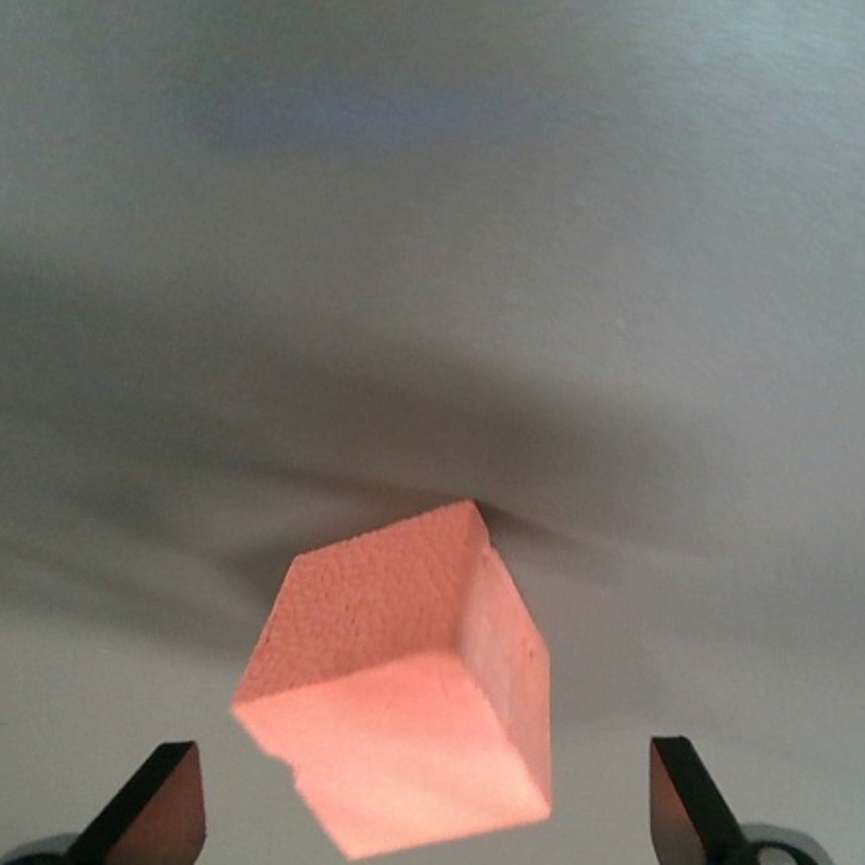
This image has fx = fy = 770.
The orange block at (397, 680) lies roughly 2 cm from the fingertips.
